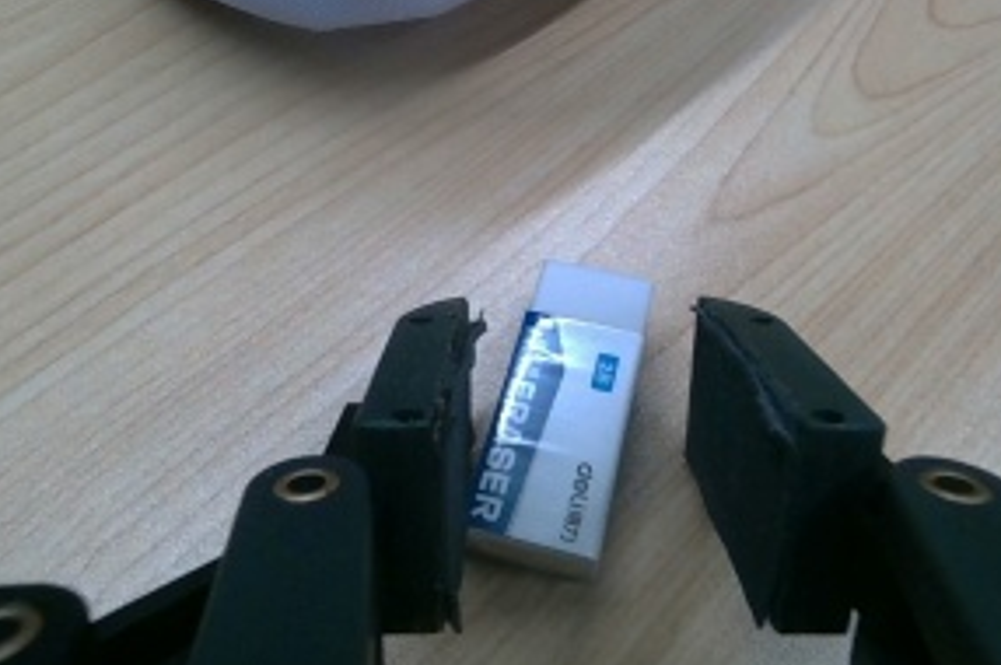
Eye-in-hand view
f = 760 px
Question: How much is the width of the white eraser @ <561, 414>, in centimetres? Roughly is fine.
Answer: 2

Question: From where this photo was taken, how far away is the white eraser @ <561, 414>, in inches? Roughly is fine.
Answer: 4

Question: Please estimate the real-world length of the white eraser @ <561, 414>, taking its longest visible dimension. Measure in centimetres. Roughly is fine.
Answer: 4

